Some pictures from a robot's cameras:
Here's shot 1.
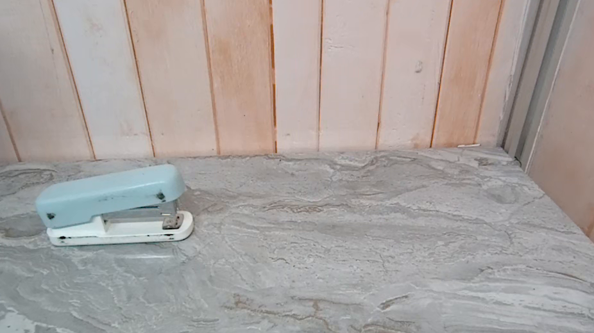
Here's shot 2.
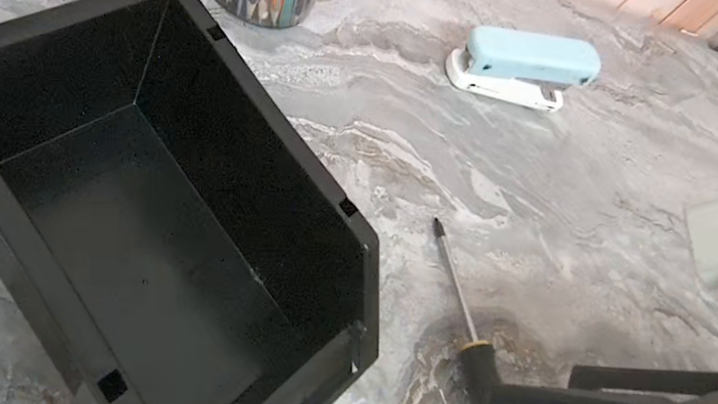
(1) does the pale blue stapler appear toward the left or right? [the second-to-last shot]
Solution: Left.
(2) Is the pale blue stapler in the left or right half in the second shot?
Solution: Right.
